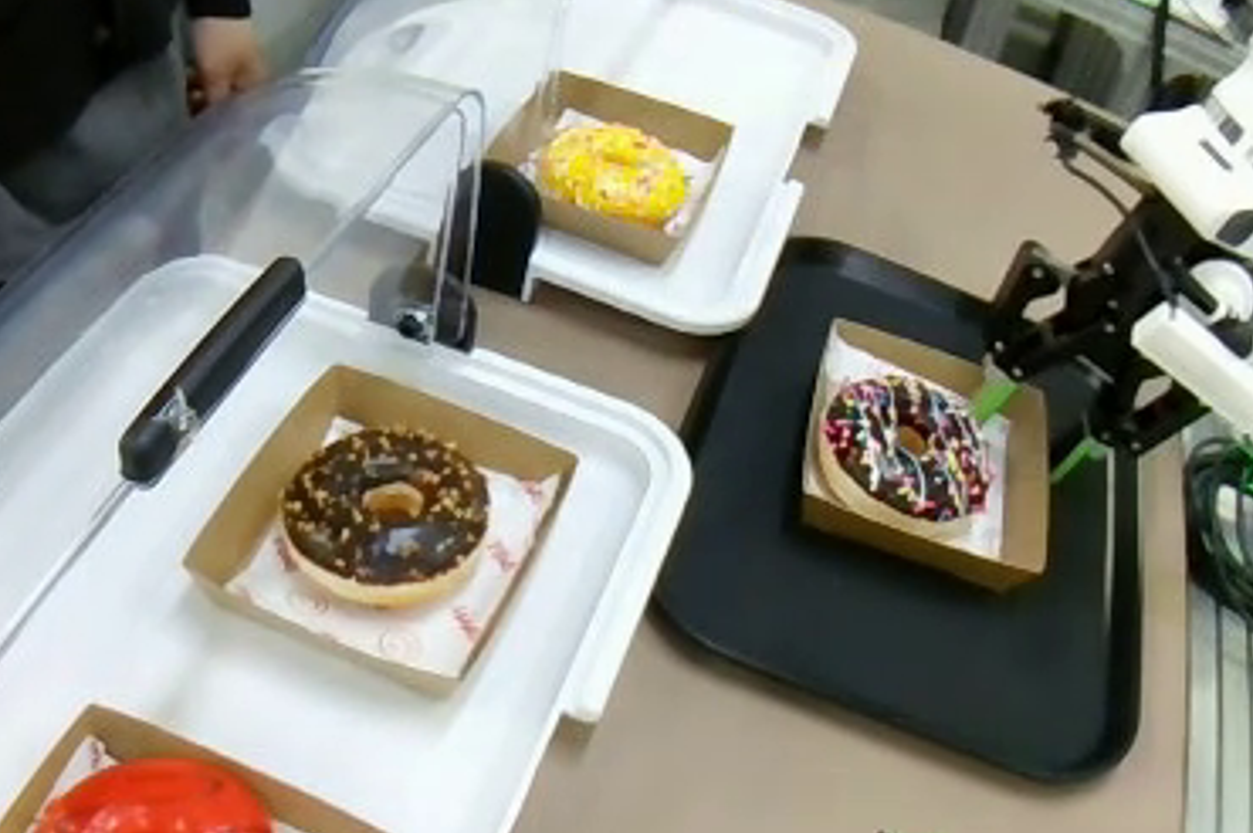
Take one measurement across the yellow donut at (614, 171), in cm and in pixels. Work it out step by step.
Real span ≈ 9.0 cm
Opposite edges: (544, 154), (687, 186)
Span in pixels = √((687 - 544)² + (186 - 154)²) = 147 px
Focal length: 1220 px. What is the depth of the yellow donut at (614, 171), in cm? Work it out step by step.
Distance from the camera = focal length · real span / span in pixels = 1220 · 9.0 / 147 = 74.7 cm
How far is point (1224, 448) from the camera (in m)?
0.694
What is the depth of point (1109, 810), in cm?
51.9
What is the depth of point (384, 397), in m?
0.580
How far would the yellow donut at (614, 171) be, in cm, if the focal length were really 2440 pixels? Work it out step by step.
Distance from the camera = focal length · real span / span in pixels = 2440 · 9.0 / 147 = 149.4 cm
